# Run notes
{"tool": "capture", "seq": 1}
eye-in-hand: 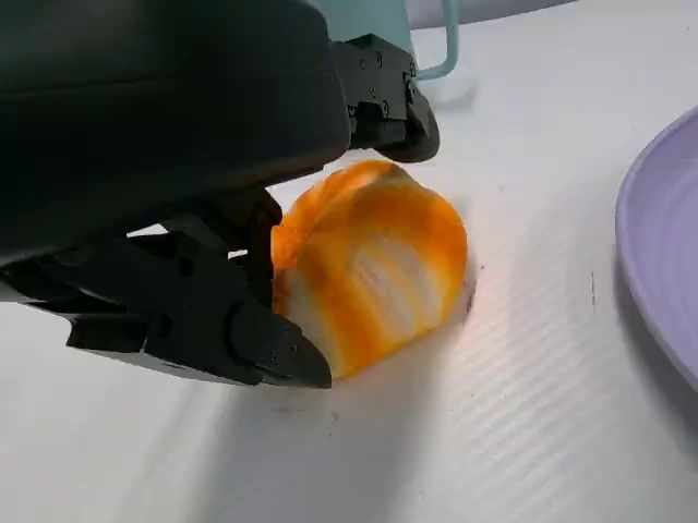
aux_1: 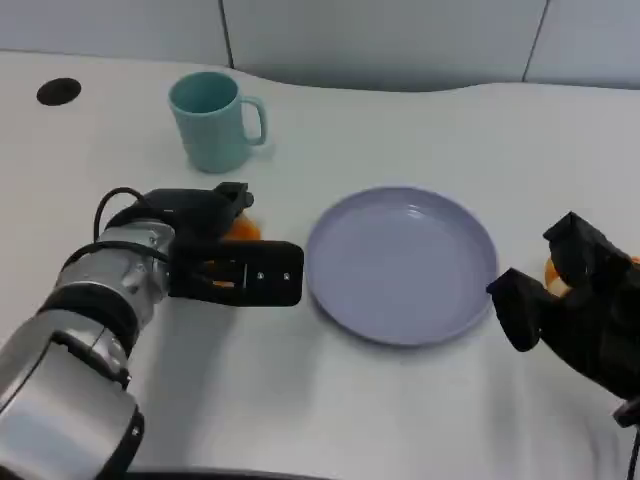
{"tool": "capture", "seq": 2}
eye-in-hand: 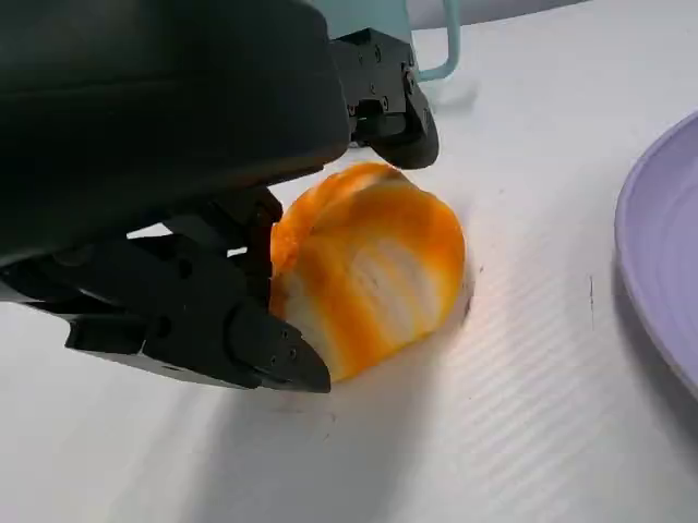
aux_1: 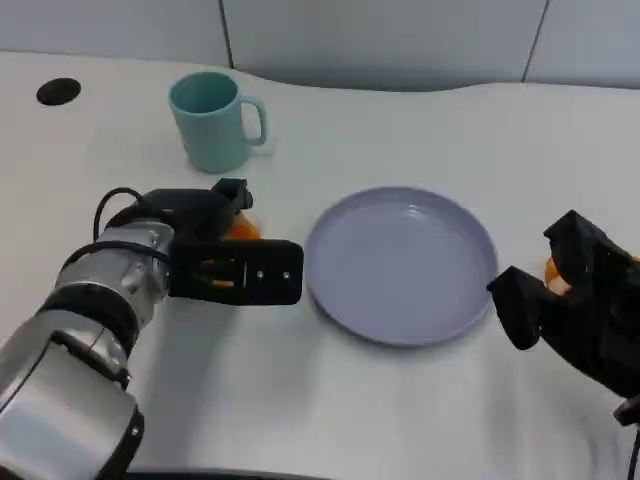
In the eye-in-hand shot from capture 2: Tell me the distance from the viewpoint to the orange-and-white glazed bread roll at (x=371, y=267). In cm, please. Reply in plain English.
Looking through the camera, the orange-and-white glazed bread roll at (x=371, y=267) is about 14.5 centimetres away.

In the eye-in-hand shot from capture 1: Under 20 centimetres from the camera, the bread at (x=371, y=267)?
yep

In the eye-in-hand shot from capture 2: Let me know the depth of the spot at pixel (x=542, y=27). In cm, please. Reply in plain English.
Looking through the camera, the spot at pixel (x=542, y=27) is about 33.7 centimetres away.

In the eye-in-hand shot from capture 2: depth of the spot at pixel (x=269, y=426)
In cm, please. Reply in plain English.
In camera coordinates, the spot at pixel (x=269, y=426) has a depth of 16.0 centimetres.

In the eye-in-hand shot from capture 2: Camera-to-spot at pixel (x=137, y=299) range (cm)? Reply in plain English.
The estimated depth of the spot at pixel (x=137, y=299) from the camera is 8.2 centimetres.

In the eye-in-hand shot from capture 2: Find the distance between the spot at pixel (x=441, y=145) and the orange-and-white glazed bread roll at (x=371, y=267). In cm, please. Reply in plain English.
The spot at pixel (x=441, y=145) and the orange-and-white glazed bread roll at (x=371, y=267) sit about 14.8 centimetres from each other.

